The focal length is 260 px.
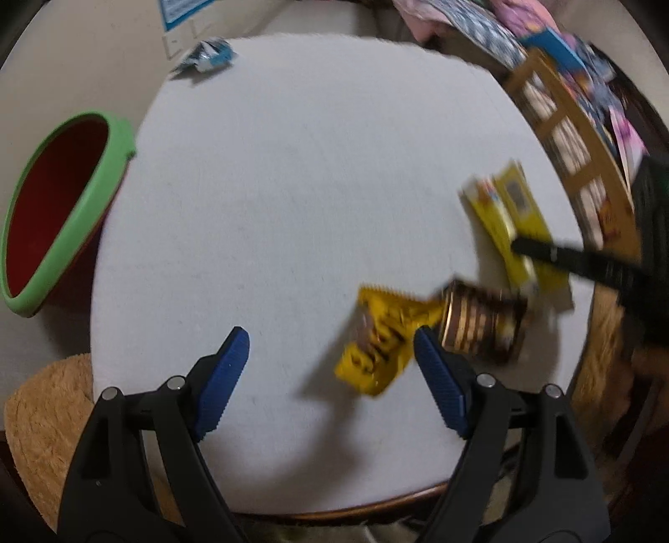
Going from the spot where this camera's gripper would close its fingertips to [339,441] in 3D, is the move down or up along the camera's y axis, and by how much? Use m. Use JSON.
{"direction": "down", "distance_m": 0.077}

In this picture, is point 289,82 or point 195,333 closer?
point 195,333

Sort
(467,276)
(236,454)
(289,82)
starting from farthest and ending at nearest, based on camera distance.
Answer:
1. (289,82)
2. (467,276)
3. (236,454)

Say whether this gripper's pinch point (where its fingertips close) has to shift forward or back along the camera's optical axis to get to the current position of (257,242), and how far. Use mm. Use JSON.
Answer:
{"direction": "forward", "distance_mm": 36}

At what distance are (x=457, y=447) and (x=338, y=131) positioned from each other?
27.5 centimetres

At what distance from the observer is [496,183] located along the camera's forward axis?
0.595ft

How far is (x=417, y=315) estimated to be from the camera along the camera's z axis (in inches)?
5.30

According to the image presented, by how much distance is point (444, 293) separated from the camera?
151 mm

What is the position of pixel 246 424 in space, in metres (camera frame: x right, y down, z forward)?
(-0.053, 0.099, 0.128)

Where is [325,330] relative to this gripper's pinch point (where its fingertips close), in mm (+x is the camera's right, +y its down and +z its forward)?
(-5, 7, 24)

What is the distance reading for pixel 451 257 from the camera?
182 millimetres

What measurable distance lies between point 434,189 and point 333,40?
0.280 meters

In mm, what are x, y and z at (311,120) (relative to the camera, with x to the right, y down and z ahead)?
(-20, -128, 208)

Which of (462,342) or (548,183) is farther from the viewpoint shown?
(548,183)

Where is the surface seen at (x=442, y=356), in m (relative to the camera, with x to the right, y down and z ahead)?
(0.041, 0.036, 0.086)

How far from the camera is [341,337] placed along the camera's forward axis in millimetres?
154

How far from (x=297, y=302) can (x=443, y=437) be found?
142 millimetres

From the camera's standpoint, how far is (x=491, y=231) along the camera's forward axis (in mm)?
184

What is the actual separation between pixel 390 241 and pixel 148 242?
17.9cm

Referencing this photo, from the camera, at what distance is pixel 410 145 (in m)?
0.213

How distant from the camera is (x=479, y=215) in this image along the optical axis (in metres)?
0.192

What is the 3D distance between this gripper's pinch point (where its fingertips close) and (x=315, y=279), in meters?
0.042

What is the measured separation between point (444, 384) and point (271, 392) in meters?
0.103

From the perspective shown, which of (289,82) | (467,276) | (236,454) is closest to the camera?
(236,454)

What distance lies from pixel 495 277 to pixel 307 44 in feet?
1.192

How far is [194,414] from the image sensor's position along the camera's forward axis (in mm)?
60
